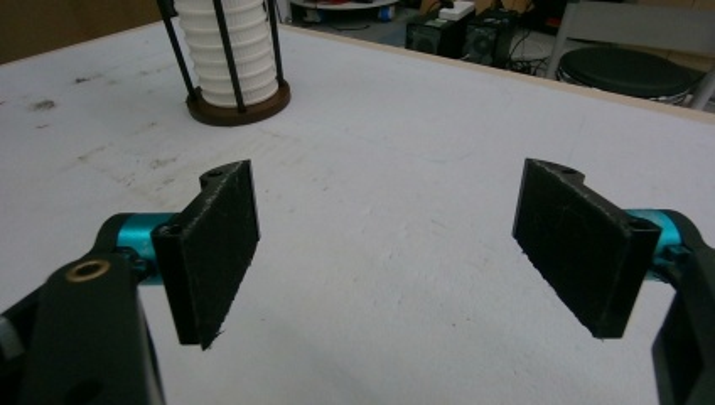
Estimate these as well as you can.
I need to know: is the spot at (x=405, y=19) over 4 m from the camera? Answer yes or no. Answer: no
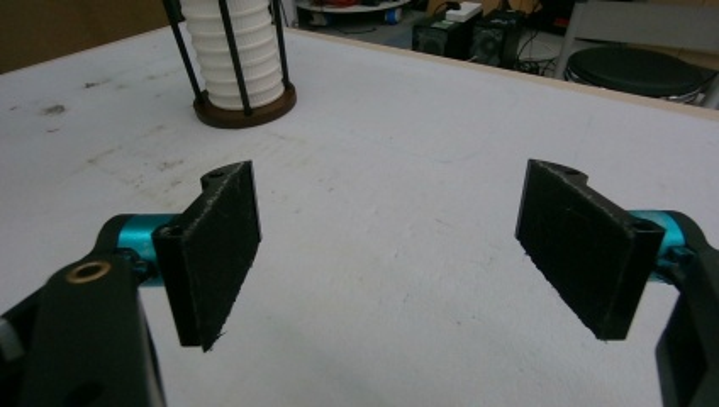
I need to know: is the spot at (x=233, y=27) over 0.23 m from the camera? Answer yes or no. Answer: yes
